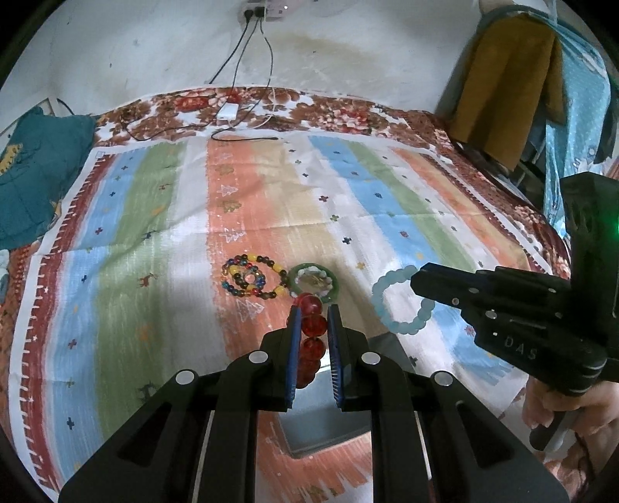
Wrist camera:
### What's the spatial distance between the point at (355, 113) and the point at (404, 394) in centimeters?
108.5cm.

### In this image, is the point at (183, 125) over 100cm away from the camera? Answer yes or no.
No.

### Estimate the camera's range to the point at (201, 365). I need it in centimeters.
22.6cm.

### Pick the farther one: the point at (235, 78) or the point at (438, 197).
The point at (235, 78).

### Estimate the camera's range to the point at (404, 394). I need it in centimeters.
5.6cm.

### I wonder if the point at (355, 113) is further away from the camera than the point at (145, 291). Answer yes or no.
Yes.

